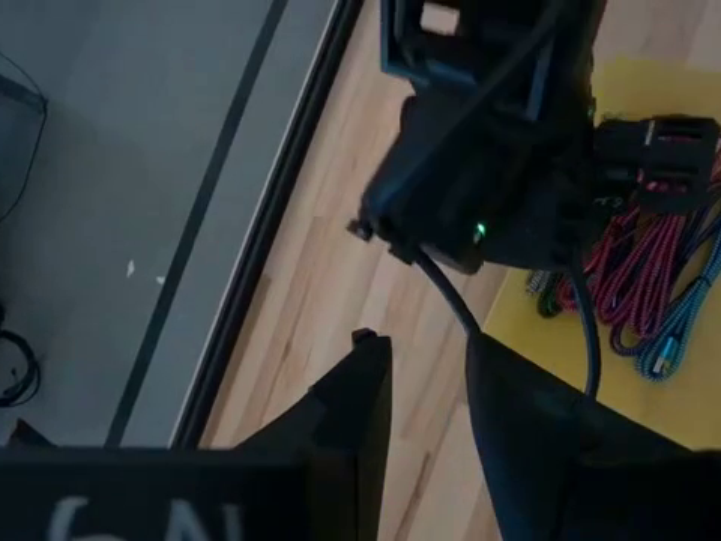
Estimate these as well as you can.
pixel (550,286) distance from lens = 1.3 feet
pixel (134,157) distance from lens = 6.5 feet
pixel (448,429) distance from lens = 1.4 feet
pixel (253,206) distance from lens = 5.4 feet
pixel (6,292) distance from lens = 7.2 feet
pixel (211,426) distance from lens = 1.8 feet
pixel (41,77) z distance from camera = 7.8 feet
